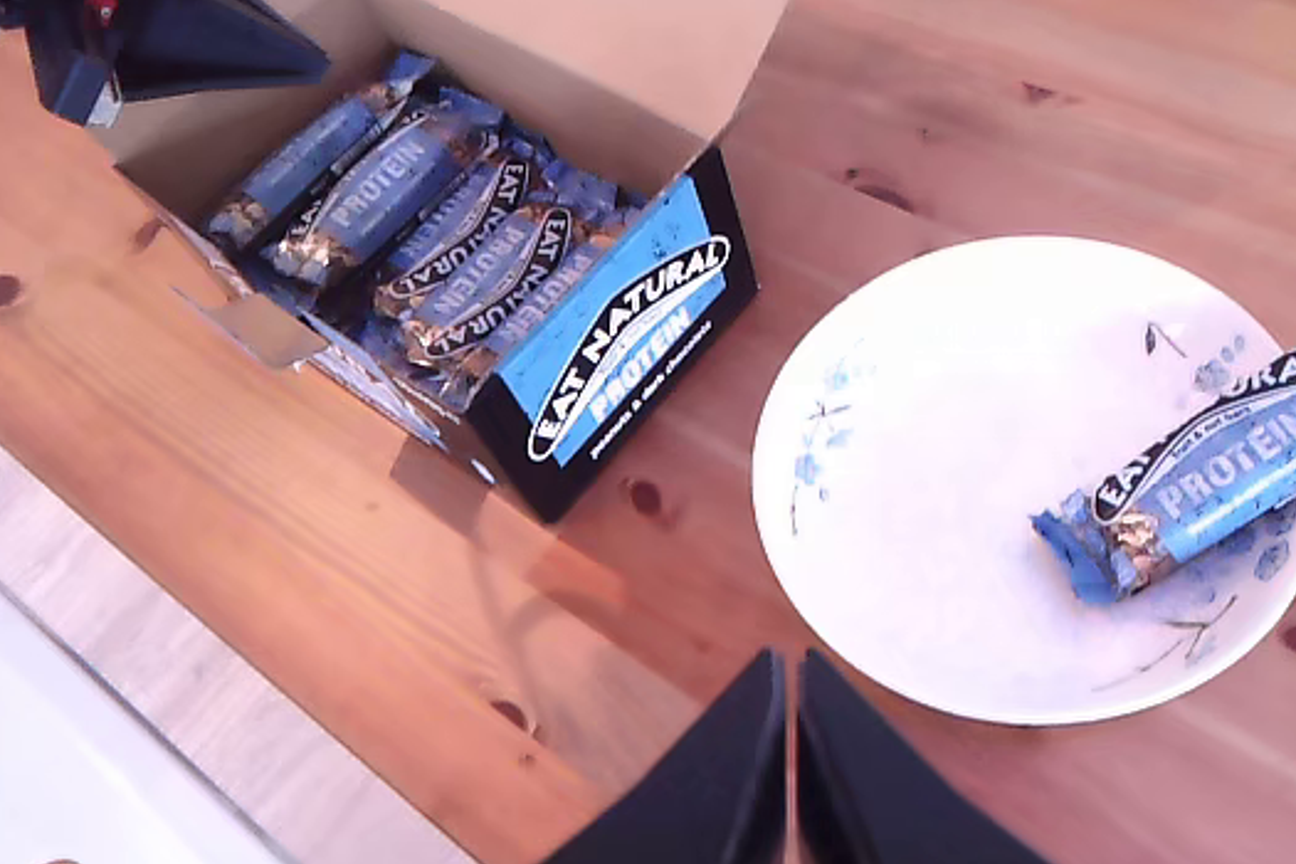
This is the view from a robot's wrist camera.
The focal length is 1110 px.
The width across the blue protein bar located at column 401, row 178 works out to 0.036 m.
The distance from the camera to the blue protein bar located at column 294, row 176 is 0.511 m.
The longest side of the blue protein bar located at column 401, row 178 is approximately 0.121 m.
